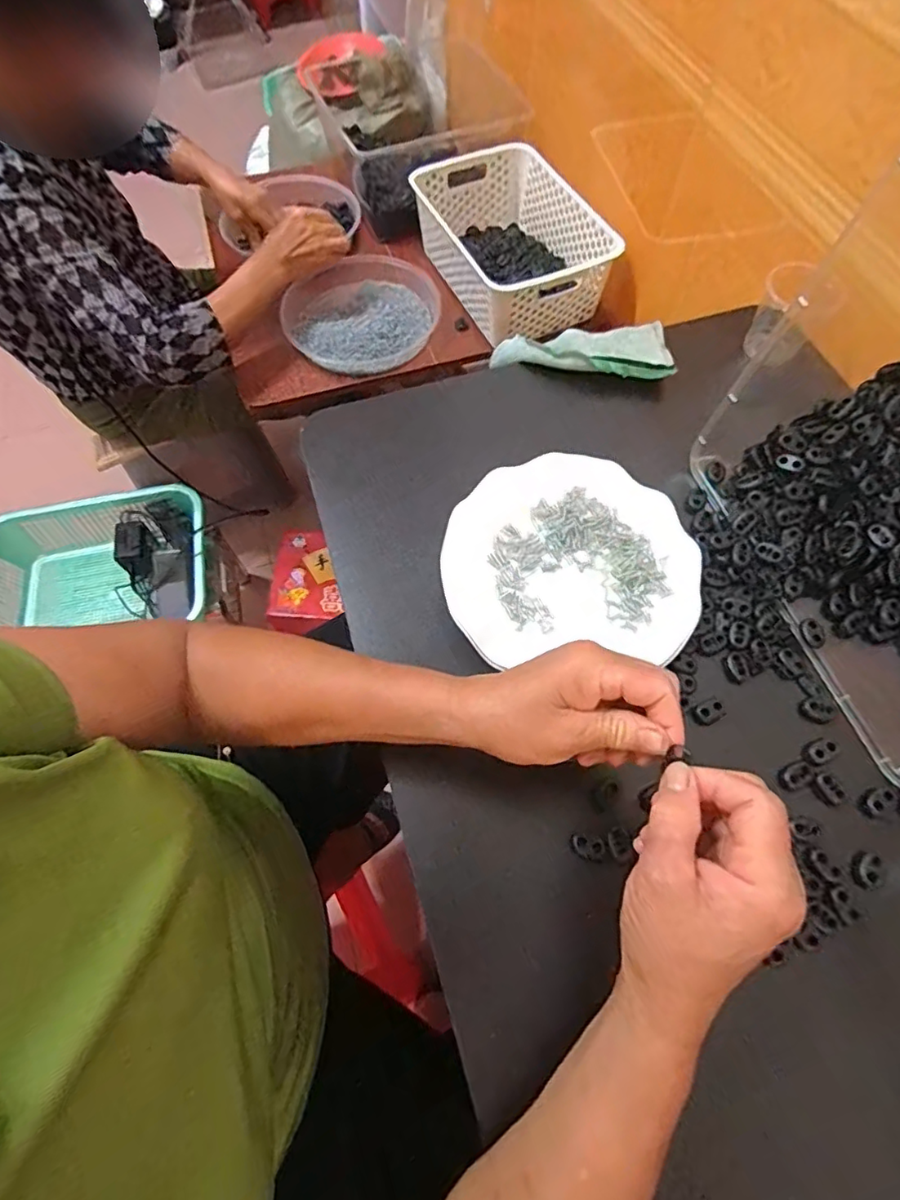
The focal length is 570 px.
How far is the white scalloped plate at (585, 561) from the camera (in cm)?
42.7
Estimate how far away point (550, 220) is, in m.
0.80
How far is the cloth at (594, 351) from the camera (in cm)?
54.1
